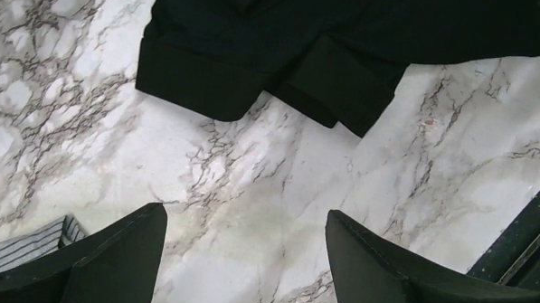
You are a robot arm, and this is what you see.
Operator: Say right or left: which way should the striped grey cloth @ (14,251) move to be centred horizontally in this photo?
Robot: Right
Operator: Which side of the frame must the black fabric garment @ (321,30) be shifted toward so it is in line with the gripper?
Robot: Left
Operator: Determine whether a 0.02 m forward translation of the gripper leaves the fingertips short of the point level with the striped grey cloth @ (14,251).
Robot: Yes
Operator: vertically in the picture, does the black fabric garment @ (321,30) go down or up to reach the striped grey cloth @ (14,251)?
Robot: Down
